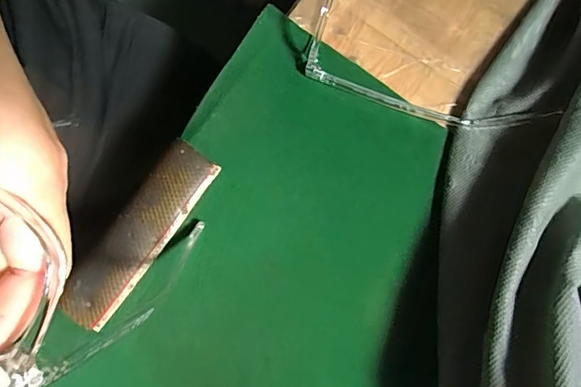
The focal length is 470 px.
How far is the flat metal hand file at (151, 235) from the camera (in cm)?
27.9
